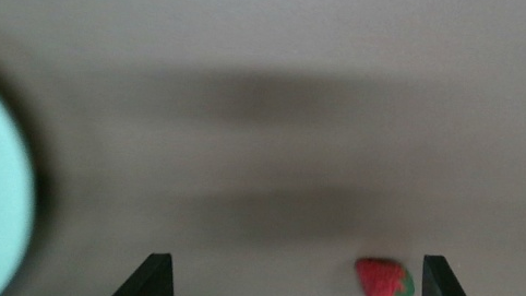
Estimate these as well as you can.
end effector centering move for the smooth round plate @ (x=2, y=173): Left: 17 cm / up: 2 cm.
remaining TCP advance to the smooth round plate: 7 cm.
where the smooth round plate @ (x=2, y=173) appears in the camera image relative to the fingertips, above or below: Above.
